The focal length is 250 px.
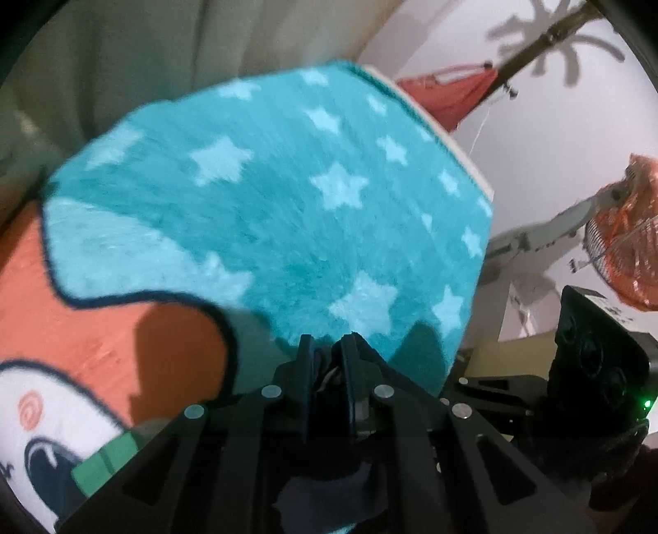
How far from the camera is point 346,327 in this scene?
7.14 inches

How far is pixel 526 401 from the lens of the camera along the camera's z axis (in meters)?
0.100

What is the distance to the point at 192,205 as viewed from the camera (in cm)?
16.0

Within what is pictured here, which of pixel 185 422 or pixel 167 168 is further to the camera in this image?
pixel 167 168

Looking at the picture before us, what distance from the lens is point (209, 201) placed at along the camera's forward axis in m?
0.167

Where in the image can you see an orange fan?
(625,263)

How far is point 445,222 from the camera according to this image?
0.944 feet

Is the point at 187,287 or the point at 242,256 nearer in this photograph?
the point at 187,287

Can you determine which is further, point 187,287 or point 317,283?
point 317,283

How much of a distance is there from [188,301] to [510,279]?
107.8cm

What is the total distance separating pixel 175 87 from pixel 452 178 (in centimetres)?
40.5

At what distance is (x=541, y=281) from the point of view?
720 millimetres

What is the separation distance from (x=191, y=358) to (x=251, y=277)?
6.8cm

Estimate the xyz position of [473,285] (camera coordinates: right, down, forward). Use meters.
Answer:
(0.180, 0.012, 0.275)

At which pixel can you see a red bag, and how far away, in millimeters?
[448, 95], 470 millimeters

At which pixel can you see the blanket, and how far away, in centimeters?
[267,230], 18.1 centimeters

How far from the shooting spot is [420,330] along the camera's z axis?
21.5 centimetres

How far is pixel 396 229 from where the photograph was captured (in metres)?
0.238

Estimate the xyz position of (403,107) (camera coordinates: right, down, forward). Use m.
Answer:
(0.136, -0.305, 0.366)

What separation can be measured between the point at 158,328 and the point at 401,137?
0.367 metres
